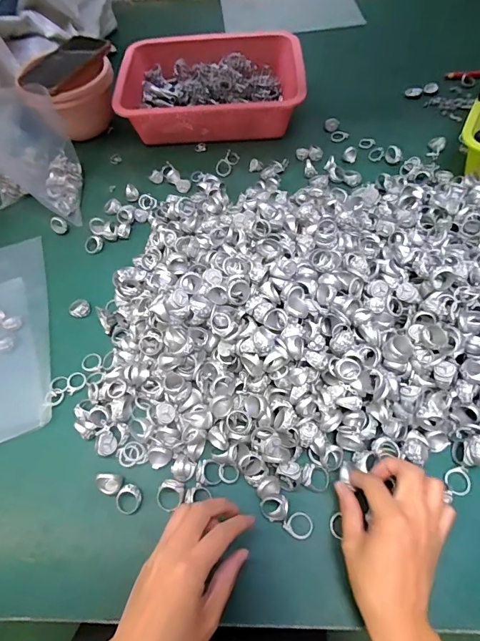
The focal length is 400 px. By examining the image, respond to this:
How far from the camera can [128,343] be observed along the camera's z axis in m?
0.459

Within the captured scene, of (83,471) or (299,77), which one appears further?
(299,77)

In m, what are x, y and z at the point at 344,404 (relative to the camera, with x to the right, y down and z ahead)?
(0.101, 0.081, 0.383)

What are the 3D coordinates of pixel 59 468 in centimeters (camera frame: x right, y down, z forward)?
(-18.4, 15.0, 40.6)

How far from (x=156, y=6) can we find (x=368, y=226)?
86.5 cm

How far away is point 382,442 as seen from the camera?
38.6cm

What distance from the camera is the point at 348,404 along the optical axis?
382mm

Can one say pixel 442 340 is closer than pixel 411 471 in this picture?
No

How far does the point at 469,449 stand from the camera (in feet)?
1.230

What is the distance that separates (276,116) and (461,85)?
0.375 m

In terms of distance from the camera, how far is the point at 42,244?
57.7 centimetres

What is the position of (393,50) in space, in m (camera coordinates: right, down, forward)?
(0.343, -0.602, 0.890)

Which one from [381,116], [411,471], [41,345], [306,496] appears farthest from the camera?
[381,116]

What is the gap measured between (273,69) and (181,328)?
56.2 cm

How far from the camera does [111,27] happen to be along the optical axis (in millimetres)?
880

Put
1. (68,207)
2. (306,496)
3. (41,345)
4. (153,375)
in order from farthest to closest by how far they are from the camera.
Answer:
(68,207) → (41,345) → (153,375) → (306,496)

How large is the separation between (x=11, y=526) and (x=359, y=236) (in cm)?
47.4

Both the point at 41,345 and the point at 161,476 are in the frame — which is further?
the point at 41,345

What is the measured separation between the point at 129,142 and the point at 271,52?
0.300 meters

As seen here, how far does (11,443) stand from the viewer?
0.421m

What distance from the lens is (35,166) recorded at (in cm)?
64.6

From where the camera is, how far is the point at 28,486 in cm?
40.0

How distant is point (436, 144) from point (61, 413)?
2.177ft
